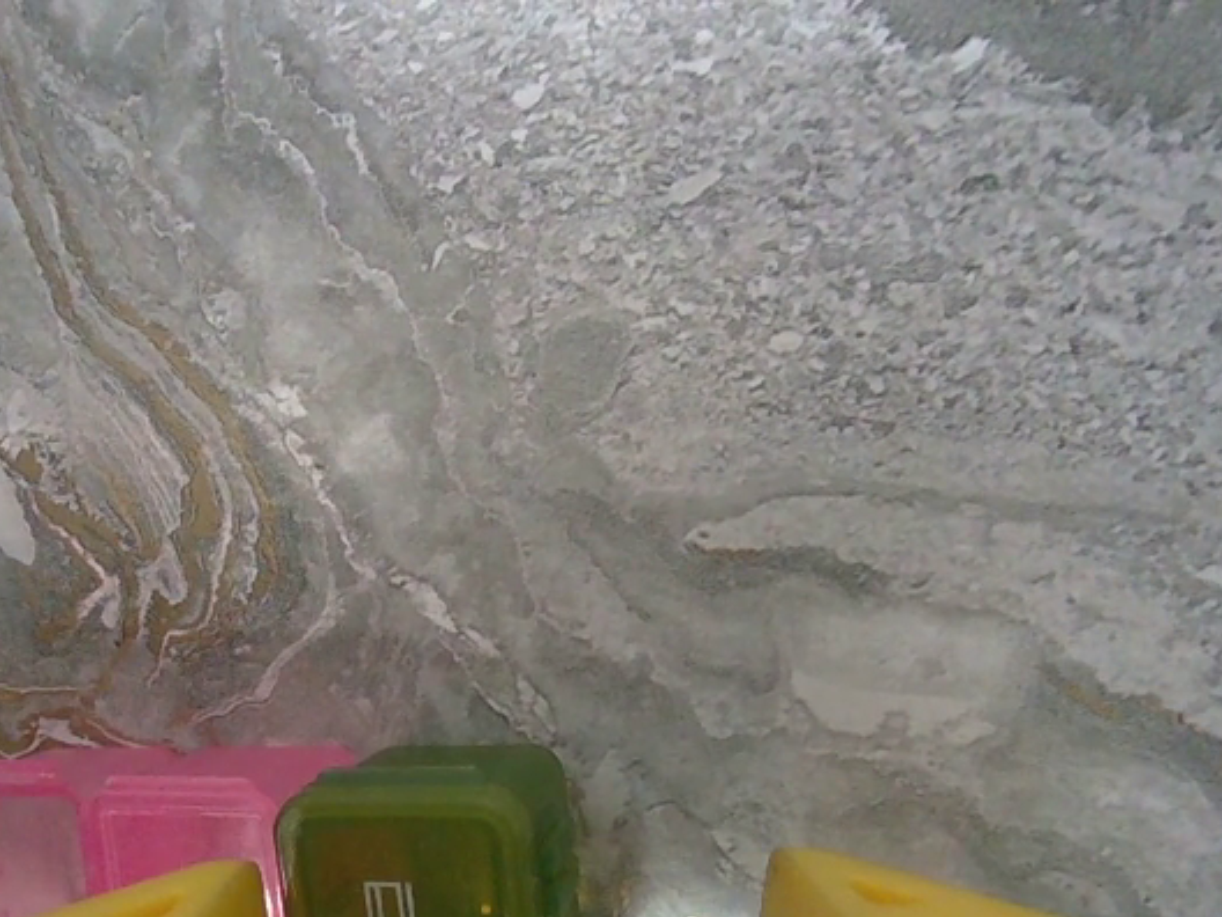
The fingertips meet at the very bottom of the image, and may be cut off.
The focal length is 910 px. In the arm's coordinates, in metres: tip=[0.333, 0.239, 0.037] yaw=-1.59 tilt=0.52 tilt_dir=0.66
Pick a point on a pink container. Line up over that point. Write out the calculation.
Pink container: at (47, 832)
Going straight down, the gripper lands at: (515, 899)
Error right in the image ≈ -0.061 m
Error up in the image ≈ 0.001 m
Image right, in the arm's axes = (cos(yaw), sin(yaw)) = (cos(-1.59), sin(-1.59)) = (-0.019, -1.000)
Image up, in the arm's axes = (-sin(yaw), cos(yaw)) = (1.000, -0.019)
Move = error right · image right + error up · image up = -0.061 · (-0.019, -1.000) + 0.001 · (1.000, -0.019) = (0.002, 0.061) m
New position = tip + move = (0.333, 0.239) + (0.002, 0.061) = (0.335, 0.300) m
Distance to move = √(0.002² + 0.061²) = 0.061 m
Lined up before the move (within 0.02 m)? 0.061 ≥ 0.02, so no
